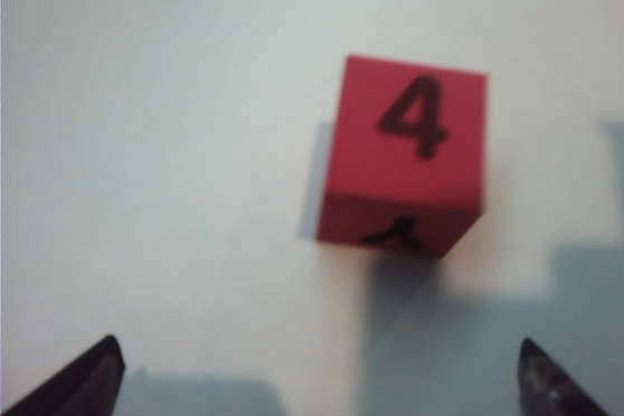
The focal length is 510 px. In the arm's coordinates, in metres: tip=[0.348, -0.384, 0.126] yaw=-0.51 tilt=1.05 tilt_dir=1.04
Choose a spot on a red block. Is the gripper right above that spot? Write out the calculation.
Red block: pixel (406, 171)
Going straight down, the gripper lands at: (326, 403)
Offset right in the picture: about 0.021 m
Offset up in the picture: about 0.060 m
Picture right, in the arm's axes = (cos(yaw), sin(yaw)) = (cos(-0.51), sin(-0.51)) = (0.873, -0.488)
Picture up, in the arm's axes = (-sin(yaw), cos(yaw)) = (0.488, 0.873)
Move = offset right * picture right + offset up * picture up = 0.021 * (0.873, -0.488) + 0.060 * (0.488, 0.873) = (0.048, 0.042) m
Target = tip + move = (0.348, -0.384) + (0.048, 0.042) = (0.396, -0.342) m
Length of the move = sqrt(0.048^2 + 0.042^2) = 0.064 m
Lined up (within 0.02 m)? 0.064 >= 0.02, so no
